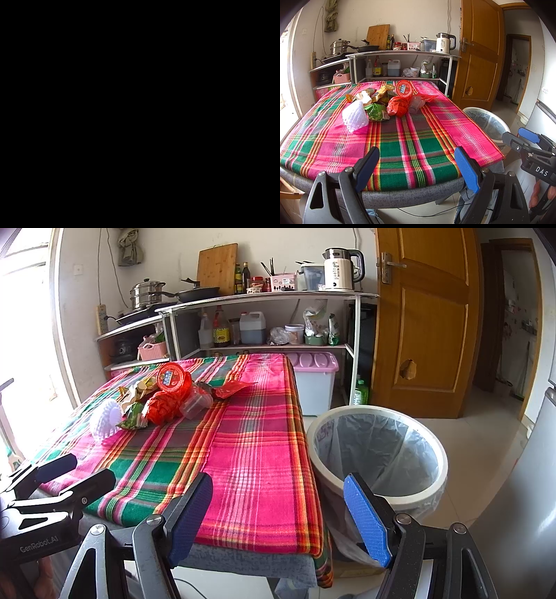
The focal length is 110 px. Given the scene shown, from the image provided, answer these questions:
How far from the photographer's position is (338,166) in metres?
0.128

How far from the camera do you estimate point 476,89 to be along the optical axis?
3.961 feet

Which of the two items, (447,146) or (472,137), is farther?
(472,137)

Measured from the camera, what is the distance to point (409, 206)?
11.4 centimetres

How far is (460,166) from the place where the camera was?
9.3 cm

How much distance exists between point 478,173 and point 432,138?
0.490ft

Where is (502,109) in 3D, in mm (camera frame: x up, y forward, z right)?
(172, 1650, 1768)

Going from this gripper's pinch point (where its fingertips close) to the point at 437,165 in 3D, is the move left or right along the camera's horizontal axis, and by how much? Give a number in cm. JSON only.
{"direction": "right", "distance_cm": 3.3}

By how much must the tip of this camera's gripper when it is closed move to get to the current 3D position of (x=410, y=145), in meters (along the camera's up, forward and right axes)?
(-0.015, 0.061, -0.011)

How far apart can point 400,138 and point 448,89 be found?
1.225m

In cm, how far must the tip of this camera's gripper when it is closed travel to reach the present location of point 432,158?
5.7

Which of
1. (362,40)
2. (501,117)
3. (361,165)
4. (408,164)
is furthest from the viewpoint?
(501,117)

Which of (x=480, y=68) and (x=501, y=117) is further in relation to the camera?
(x=501, y=117)

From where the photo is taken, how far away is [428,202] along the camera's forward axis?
4.68 inches

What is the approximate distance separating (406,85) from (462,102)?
1205 mm

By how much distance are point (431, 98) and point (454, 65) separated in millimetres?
1071

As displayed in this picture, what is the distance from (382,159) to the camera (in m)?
0.159

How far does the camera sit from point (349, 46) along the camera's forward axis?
2.450ft

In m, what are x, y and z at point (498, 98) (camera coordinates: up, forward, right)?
(0.533, 2.144, 2.152)

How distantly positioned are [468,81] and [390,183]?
133.6 cm

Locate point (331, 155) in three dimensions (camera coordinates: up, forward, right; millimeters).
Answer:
(-69, 142, -161)

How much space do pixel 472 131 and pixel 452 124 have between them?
5.5 centimetres

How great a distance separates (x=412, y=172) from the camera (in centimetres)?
13.5

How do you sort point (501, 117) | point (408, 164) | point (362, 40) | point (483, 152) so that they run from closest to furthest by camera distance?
point (408, 164)
point (483, 152)
point (362, 40)
point (501, 117)

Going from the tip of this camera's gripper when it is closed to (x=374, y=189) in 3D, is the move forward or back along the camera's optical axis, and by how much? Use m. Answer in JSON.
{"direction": "back", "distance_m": 0.019}

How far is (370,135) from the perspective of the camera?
8.11 inches

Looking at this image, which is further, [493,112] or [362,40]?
[493,112]
